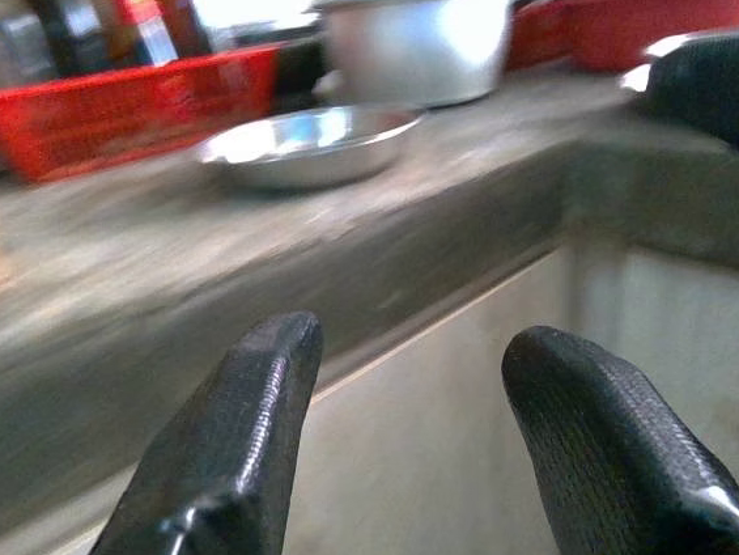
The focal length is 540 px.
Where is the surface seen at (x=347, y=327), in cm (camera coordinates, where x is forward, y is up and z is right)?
(32.2, -3.0, -1.3)

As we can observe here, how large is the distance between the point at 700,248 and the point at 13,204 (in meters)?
0.535

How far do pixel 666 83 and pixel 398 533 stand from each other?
409 millimetres

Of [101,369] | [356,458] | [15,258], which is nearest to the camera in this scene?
[101,369]

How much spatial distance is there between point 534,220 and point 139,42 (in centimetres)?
44.1

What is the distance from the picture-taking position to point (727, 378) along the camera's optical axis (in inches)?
16.23

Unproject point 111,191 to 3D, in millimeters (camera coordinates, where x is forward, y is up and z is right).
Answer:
(444, 71, -213)

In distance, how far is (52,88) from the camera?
478mm

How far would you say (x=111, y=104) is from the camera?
52.0cm

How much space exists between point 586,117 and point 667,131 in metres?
0.099

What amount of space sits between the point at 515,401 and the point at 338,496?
298 mm

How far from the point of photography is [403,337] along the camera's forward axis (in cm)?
35.9

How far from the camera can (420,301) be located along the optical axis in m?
0.358

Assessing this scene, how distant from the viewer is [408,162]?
0.409 m

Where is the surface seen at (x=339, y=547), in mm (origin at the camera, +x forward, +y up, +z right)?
(383, -196, -22)

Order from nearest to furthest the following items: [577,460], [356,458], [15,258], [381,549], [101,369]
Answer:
[577,460], [101,369], [15,258], [356,458], [381,549]

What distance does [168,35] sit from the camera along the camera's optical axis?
0.574 m

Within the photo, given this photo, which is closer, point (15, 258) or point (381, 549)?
point (15, 258)

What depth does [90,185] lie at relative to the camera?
1.576 ft

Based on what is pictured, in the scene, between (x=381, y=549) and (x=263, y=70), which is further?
(x=263, y=70)

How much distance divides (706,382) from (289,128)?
1.356 feet

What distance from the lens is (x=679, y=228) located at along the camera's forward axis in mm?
375

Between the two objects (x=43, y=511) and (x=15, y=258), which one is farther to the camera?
(x=15, y=258)
